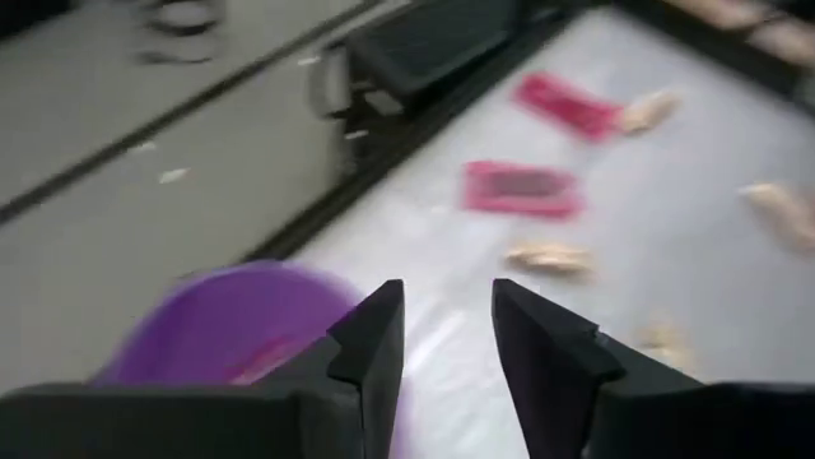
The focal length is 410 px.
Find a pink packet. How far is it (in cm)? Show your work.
Location: (507, 186)
Endpoints: (465, 183), (579, 196)
Size in pixels = √((579 − 465)² + (196 − 183)²) = 115 px
Actual size ≈ 11.4 cm
Distance = focal length × actual size / size in pixels = 410 × 11.4 / 115 = 40.6 cm
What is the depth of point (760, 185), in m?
0.424
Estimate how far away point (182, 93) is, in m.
1.559
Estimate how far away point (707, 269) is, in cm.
37.9
